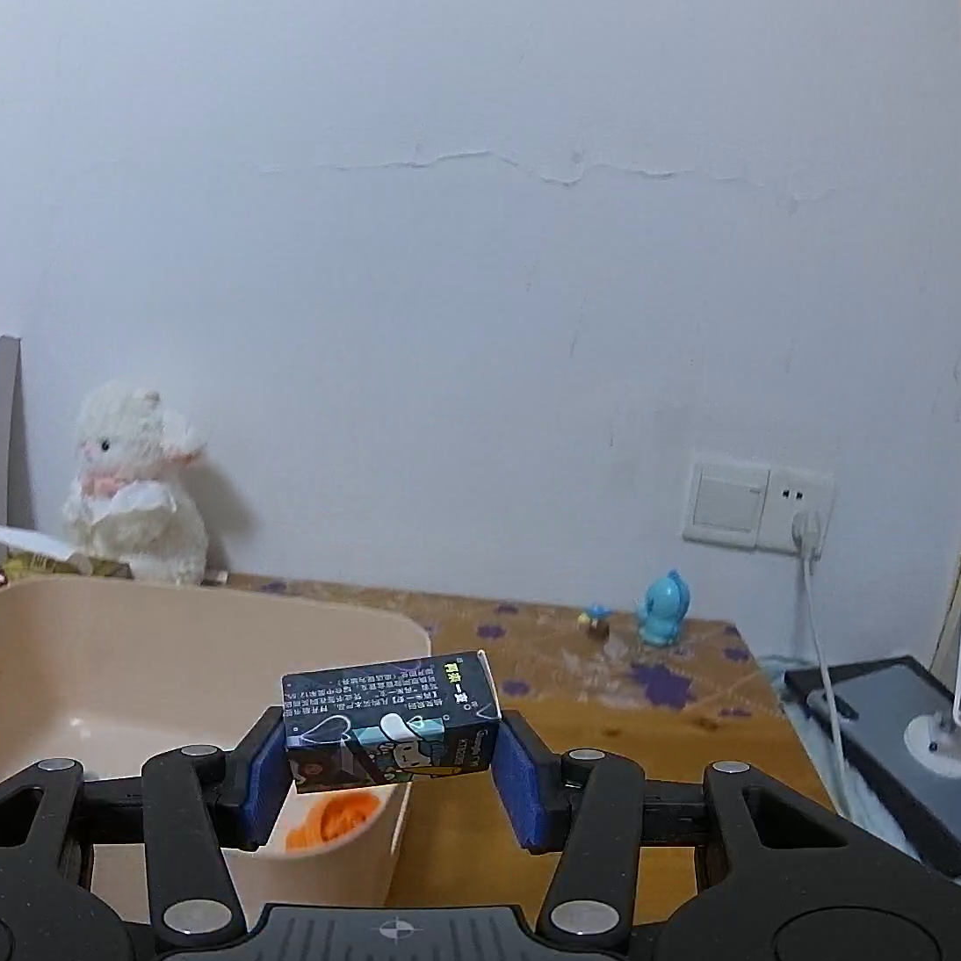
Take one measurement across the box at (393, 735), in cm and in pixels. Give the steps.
Physical span ≈ 2.6 cm
Edge pixels: (384, 663), (399, 781)
Span in pixels = sqrt((399 - 384)^2 + (781 - 663)^2) = 119 px
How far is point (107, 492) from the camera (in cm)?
60.5
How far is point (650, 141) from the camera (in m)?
0.505
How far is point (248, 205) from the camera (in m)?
0.593
